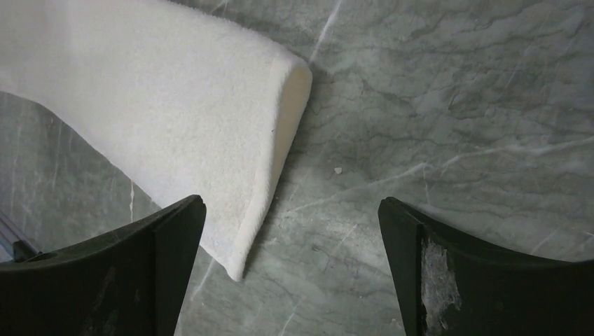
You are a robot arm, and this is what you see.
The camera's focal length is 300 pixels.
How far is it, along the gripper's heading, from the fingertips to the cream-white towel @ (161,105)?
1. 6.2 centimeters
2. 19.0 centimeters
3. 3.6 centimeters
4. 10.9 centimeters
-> 4
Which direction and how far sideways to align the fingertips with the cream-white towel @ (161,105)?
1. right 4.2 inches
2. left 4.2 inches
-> 2
